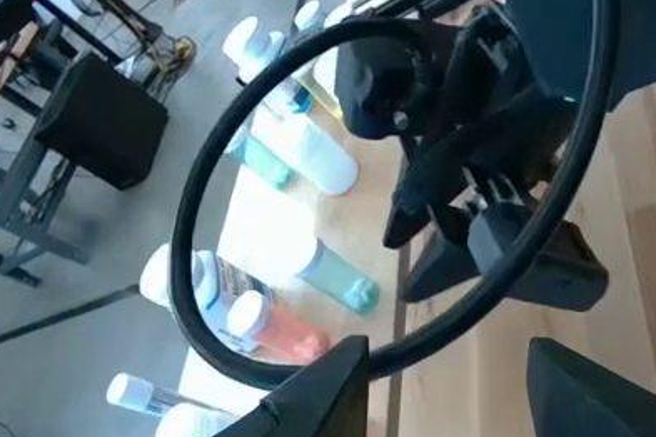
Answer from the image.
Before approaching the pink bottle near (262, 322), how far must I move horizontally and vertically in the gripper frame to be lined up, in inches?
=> 3.6 in to the left, 2.9 in down
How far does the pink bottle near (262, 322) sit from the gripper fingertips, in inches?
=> 8.3 in
